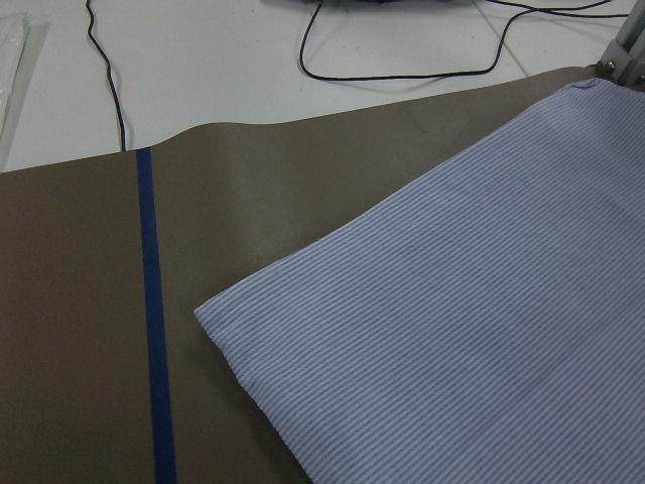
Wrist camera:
The image puts the point at (x=486, y=312) at a depth of two hundred seventy millimetres.
The point at (x=138, y=159) and the point at (x=486, y=312) are two hundred fifty-one millimetres apart.
The distance from the camera to the point at (x=3, y=257) is two hundred eighty-seven millimetres.
From where the picture was taken, the point at (x=460, y=245) is about two hundred ninety-five millimetres away.
